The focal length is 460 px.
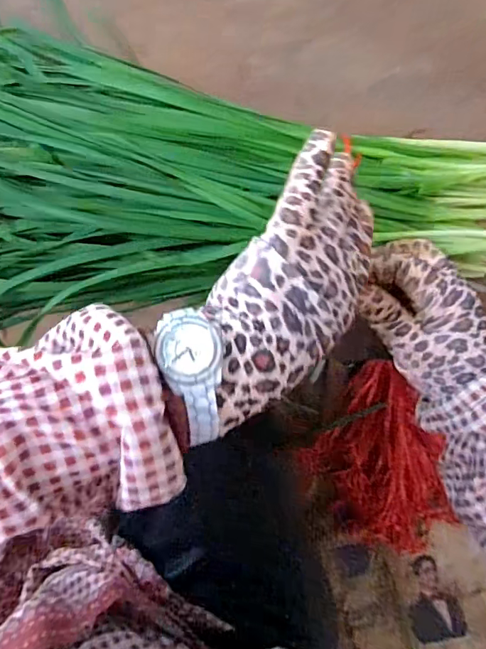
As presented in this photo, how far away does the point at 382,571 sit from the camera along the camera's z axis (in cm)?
79.5

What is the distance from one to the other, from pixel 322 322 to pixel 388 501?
2.021ft

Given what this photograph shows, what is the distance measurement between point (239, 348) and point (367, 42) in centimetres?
36.5

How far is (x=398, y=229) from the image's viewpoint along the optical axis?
35.9cm

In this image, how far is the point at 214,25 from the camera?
0.411m

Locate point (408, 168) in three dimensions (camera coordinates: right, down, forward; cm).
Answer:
(12.2, -11.8, 35.2)

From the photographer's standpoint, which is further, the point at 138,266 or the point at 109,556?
the point at 109,556

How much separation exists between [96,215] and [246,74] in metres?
0.198

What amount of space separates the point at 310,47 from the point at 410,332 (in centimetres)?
28.3

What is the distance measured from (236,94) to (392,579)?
0.739 metres

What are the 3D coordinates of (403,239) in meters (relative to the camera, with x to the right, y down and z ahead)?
(0.113, -0.064, 0.346)

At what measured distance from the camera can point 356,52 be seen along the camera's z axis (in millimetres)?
426

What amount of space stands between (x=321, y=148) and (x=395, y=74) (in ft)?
0.891

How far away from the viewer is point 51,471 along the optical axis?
0.679 ft

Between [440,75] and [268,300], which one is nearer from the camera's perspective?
[268,300]

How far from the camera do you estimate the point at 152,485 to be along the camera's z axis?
0.205 m

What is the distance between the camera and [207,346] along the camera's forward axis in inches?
8.53

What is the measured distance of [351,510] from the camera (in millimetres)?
792

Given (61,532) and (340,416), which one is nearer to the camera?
(61,532)

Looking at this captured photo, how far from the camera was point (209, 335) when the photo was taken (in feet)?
0.717

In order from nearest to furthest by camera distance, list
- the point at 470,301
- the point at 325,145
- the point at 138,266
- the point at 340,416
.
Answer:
1. the point at 325,145
2. the point at 470,301
3. the point at 138,266
4. the point at 340,416

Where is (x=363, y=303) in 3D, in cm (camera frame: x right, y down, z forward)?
(8.2, -1.8, 34.2)

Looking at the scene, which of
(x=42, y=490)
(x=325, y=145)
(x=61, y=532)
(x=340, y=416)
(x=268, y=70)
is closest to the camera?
(x=42, y=490)
